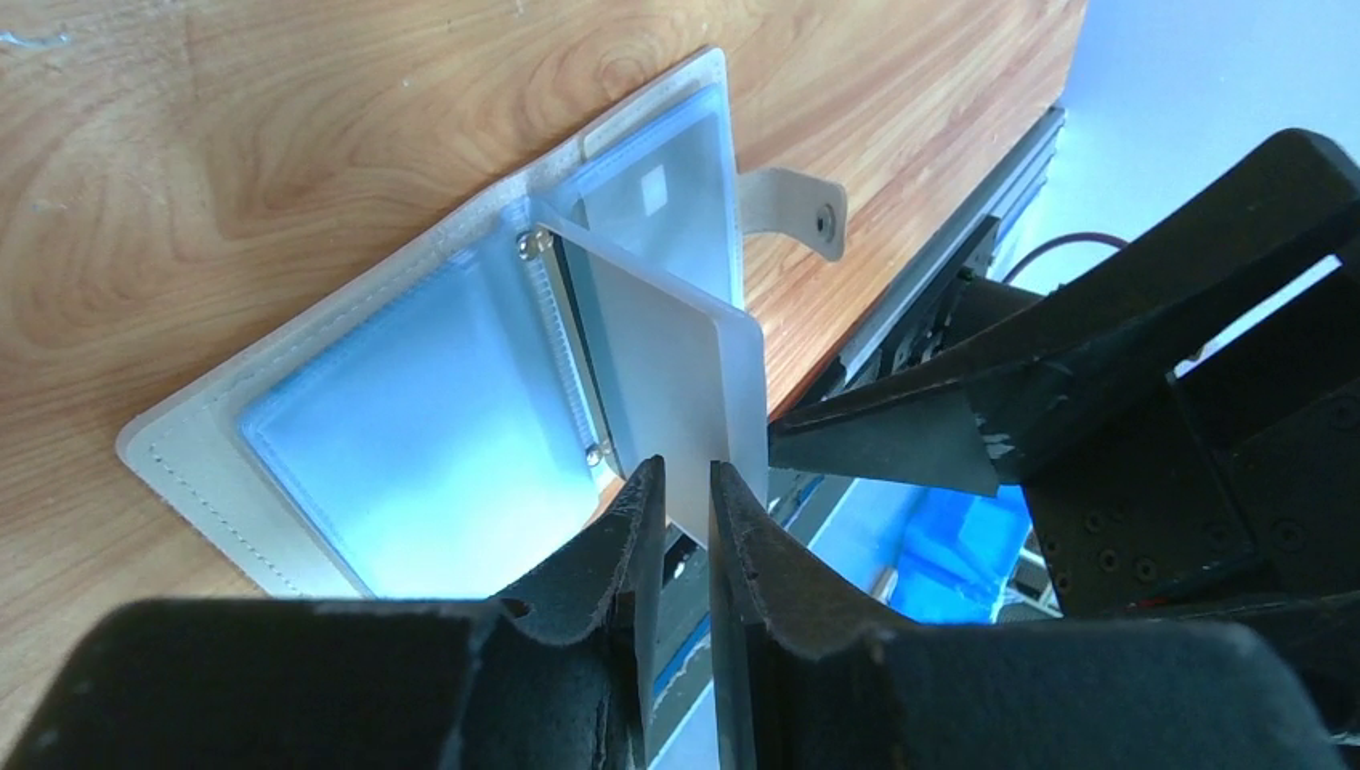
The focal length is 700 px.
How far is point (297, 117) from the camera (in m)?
0.106
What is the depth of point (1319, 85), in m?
0.535
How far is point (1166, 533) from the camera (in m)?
0.147
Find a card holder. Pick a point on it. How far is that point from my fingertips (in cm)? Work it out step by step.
Where the fingertips would meet: pixel (685, 473), depth ≈ 14.9 cm
Card holder: pixel (376, 456), depth ≈ 13.6 cm
Ahead = object depth - fingertip depth = 13.6 - 14.9 = -1.3 cm
Right of the fingertips ≈ -6.1 cm
Down from the fingertips ≈ -0.5 cm
Distance = √(ahead² + right² + down²) = √((-1.3)² + (-6.1)² + (-0.5)²) = 6.3 cm
